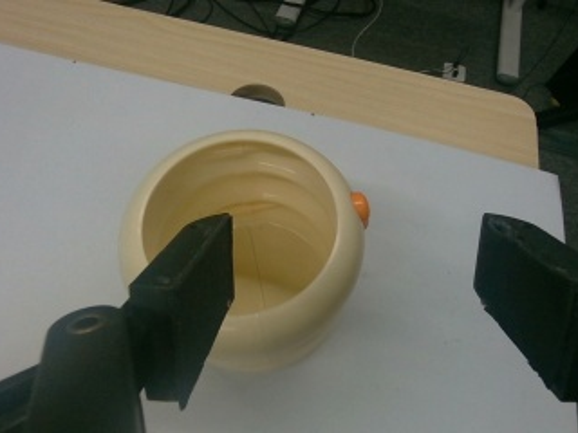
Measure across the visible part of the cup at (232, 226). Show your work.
True size ≈ 9.6 cm
Edge pixels: (162, 161), (331, 319)
Apparent size = √((331 − 162)² + (319 − 161)²) = 231 px
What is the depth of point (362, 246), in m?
0.166
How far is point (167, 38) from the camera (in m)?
0.363
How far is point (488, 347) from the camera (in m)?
0.238
